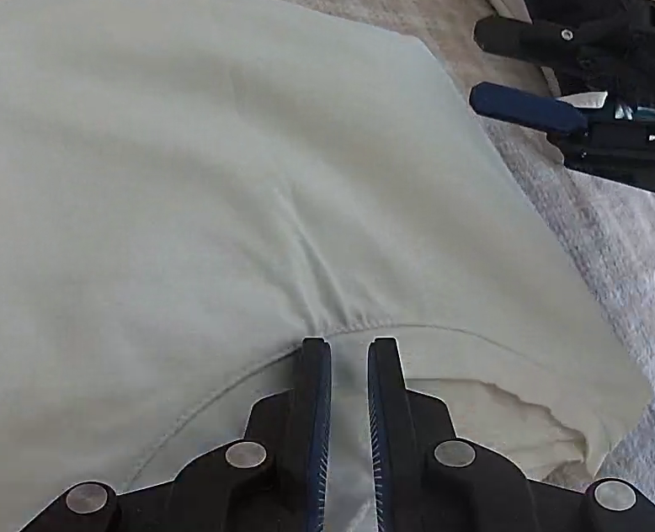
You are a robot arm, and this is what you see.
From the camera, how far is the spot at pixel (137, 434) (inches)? The depth is 5.0 in.
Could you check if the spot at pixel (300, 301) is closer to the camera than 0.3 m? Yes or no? Yes.
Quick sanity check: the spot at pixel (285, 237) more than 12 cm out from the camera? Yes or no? Yes.
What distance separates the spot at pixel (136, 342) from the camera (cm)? Roughly 13.4 cm.
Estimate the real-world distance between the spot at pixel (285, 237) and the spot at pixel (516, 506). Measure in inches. Best guess: 4.3 in.
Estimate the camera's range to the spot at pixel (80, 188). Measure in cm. About 14.1 cm from the camera.
